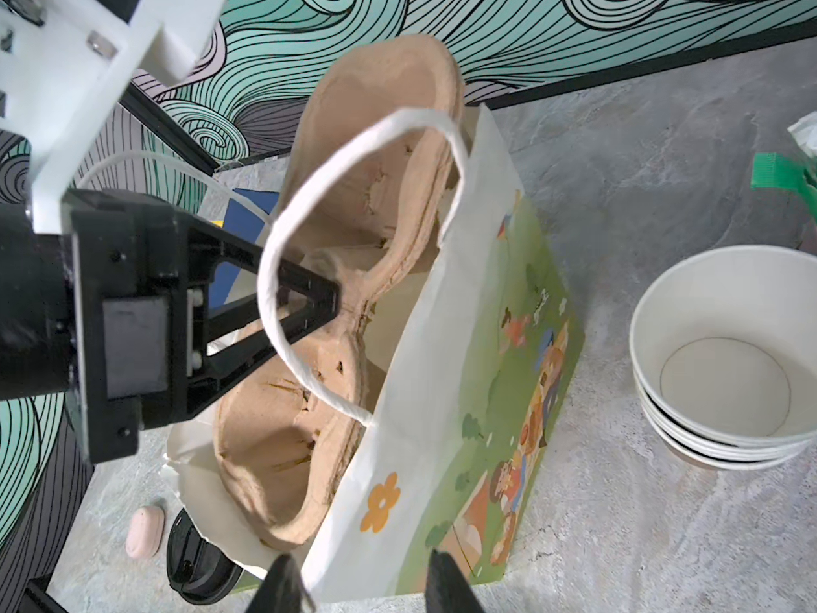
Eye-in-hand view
By the rule that equal-sized things look smaller with distance, which of two equal-sized objects at these positions would seem smallest, the black lid at (x=201, y=556) or the cup at (x=758, y=342)?
A. the cup B. the black lid
Answer: B
Split the photo with one vertical cut so the cup at (x=758, y=342) and the black lid at (x=201, y=556) land in different parts: is the black lid at (x=201, y=556) in the left or right part?
A. right B. left
Answer: B
Which sideways direction, right or left, would bring the gripper nearer to the black lid at (x=201, y=556) as the camera sees it?
A. left B. right
Answer: A
If a scanner read this picture from top to bottom, which of the cup at (x=758, y=342) or the black lid at (x=201, y=556) would get scanned last?
A. the black lid B. the cup
Answer: A
If the gripper moved left, as seen from its wrist camera, would that carry it toward the cup at (x=758, y=342)?
A. yes B. no
Answer: B
